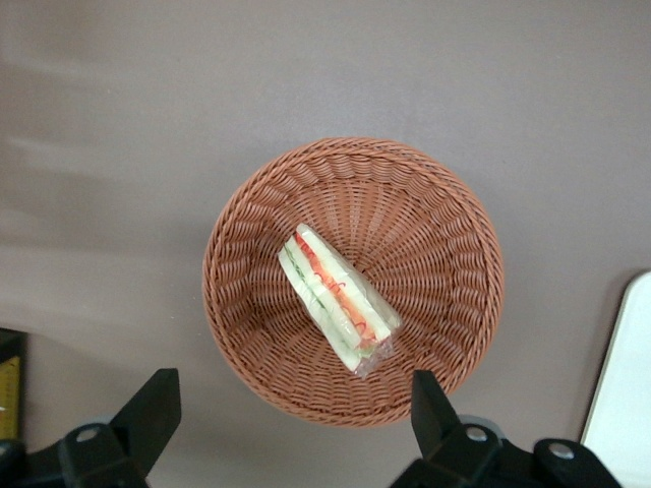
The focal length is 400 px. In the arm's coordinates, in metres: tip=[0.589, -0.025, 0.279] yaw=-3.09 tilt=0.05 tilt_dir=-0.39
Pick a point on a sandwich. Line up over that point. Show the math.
Sandwich: at (335, 298)
Where the gripper would land: (323, 276)
Error right in the image ≈ 0.010 m
Error up in the image ≈ -0.016 m
Image right, in the arm's axes = (cos(yaw), sin(yaw)) = (cos(-3.09), sin(-3.09)) = (-0.999, -0.052)
Image up, in the arm's axes = (-sin(yaw), cos(yaw)) = (0.052, -0.999)
Move = error right × image right + error up × image up = 0.010 × (-0.999, -0.052) + (-0.016) × (0.052, -0.999) = (-0.011, 0.015) m
New position = tip + move = (0.589, -0.025) + (-0.011, 0.015) = (0.578, -0.010) m
Length of the move = √((-0.011)² + 0.015²) = 0.019 m
Lined up already (within 0.02 m)? 0.019 < 0.02, so yes
